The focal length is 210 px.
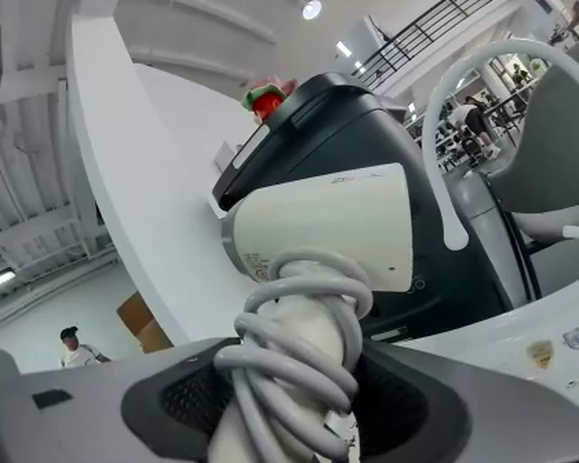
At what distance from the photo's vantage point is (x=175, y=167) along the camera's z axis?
1.797 ft

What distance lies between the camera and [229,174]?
0.500 metres

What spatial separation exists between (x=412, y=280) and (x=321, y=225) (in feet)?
1.358

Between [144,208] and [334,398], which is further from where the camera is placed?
[144,208]

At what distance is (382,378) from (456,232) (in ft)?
0.727

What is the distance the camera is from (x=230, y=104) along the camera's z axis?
9.255 feet

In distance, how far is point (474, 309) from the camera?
35.6 cm

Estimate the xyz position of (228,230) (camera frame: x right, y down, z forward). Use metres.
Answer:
(-0.036, 0.000, 0.120)

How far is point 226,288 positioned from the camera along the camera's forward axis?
1.594 ft

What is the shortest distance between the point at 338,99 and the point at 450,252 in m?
0.401

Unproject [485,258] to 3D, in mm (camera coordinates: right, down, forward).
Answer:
(444, 59, 360)

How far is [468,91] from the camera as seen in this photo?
11.903 feet

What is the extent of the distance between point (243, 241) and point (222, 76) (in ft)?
22.875

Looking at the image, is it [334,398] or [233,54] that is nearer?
[334,398]

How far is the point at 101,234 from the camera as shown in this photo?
8.147 ft

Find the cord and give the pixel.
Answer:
(292, 363)

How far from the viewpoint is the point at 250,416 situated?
5.9 centimetres

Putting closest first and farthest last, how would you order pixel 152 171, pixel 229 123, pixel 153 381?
1. pixel 153 381
2. pixel 152 171
3. pixel 229 123
